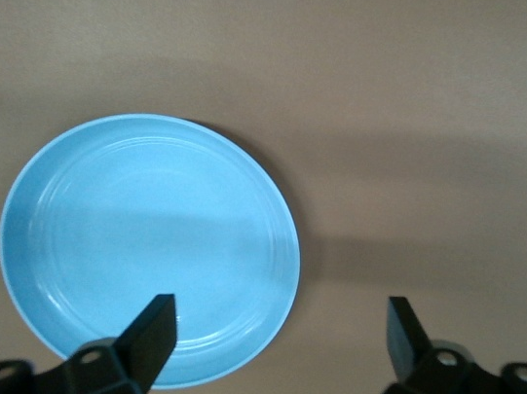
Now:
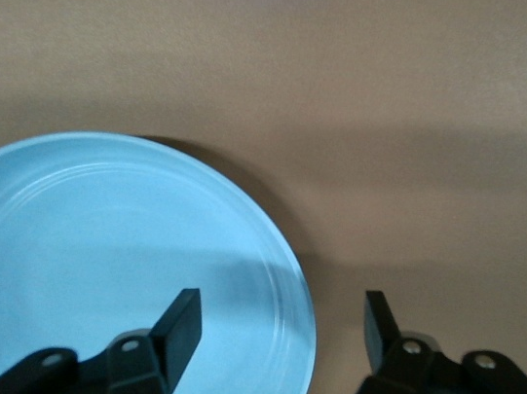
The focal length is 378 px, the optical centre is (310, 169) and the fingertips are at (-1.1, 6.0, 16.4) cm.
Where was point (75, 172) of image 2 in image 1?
[130, 143]
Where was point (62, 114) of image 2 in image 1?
[121, 101]
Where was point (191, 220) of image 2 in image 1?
[217, 188]
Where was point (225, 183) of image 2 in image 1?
[250, 161]
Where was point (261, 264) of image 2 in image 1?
[265, 230]
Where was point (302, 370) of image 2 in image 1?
[280, 312]
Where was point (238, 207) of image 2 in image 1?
[256, 182]
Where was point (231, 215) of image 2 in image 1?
[246, 190]
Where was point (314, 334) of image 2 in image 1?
[295, 288]
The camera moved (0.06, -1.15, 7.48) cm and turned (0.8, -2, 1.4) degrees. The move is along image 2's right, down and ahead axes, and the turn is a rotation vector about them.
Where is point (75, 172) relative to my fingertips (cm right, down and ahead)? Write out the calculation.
In image 1: (130, 143)
Lens distortion: small
With the camera's turn undone = (130, 143) rotated by (-0.8, 2, -1.4) degrees = (146, 153)
Shift in x = 146 - 75 = 71 px
Pixels from centre = 146 - 310 = -164 px
Depth = (focal length · move right - pixels from centre · move ahead) / shift = (378 · 0.06 - (-164) · 7.48) / 71 = (22.68 - (-1226.72)) / 71 = 1249.4 / 71 = 17.6 cm
Right of the camera ≈ -11.1 cm
Down from the camera ≈ 0.1 cm
Offset = (right, down, depth) - fingertips = (-11.1, 0.1, 17.6) - (-1.1, 6.0, 16.4) = (-10.0, -5.9, 1.2) cm
Would the fingertips close on that exact spot? no
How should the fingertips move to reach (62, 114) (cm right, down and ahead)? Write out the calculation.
In image 1: (121, 101)
Lens distortion: small
With the camera's turn undone = (121, 101) rotated by (-0.8, 2, -1.4) degrees = (136, 112)
Shift in x = 136 - 62 = 74 px
Pixels from centre = 136 - 310 = -174 px
Depth = (focal length · move right - pixels from centre · move ahead) / shift = (378 · 0.06 - (-174) · 7.48) / 74 = (22.68 - (-1301.52)) / 74 = 1324.2 / 74 = 17.9 cm
Right of the camera ≈ -11.9 cm
Down from the camera ≈ -2.7 cm
Offset = (right, down, depth) - fingertips = (-11.9, -2.7, 17.9) - (-1.1, 6.0, 16.4) = (-10.8, -8.7, 1.5) cm
Would the fingertips close on that exact spot? no
